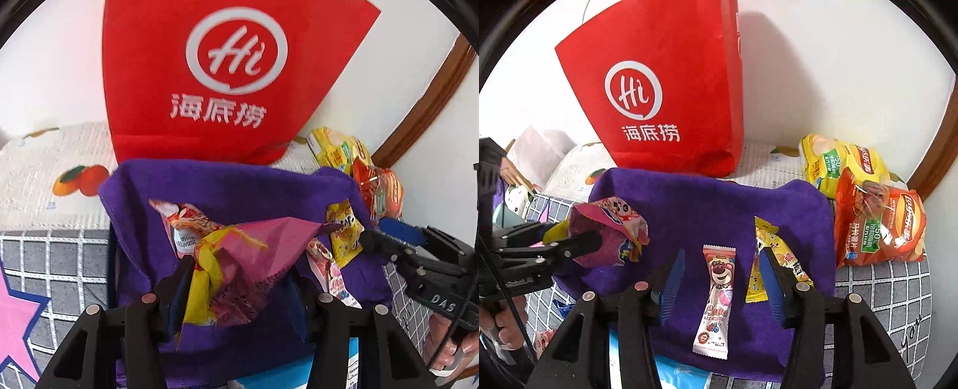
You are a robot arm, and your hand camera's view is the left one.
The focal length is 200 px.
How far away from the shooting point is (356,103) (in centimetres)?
35.5

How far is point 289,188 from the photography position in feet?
0.83

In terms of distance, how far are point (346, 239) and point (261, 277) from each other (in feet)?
0.61

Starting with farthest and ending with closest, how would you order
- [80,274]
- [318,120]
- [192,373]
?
[318,120], [80,274], [192,373]

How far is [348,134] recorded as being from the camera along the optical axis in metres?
0.44

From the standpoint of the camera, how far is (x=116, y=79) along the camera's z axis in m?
0.12

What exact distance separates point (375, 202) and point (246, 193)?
0.756 ft

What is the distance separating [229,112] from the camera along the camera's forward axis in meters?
0.19

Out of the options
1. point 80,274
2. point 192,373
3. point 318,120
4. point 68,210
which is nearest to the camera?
point 192,373

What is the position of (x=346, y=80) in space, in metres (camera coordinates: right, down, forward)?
(0.210, -0.228, 0.301)

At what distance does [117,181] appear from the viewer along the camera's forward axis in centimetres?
16.4

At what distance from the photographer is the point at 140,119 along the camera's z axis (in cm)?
17.0

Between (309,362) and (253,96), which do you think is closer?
(309,362)

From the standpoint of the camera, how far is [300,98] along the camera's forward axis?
18.5cm

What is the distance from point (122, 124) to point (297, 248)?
0.631ft

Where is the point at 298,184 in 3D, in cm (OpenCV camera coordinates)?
(7.8, -1.4, 25.6)

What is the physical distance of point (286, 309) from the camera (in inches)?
6.95

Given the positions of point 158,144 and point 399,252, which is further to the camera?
point 158,144

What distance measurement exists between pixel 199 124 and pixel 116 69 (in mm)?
104

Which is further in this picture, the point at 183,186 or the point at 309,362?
the point at 183,186

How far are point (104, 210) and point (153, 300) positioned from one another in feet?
0.52

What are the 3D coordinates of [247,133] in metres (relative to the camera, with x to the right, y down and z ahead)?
(0.009, -0.069, 0.217)

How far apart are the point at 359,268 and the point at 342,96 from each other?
1.077ft
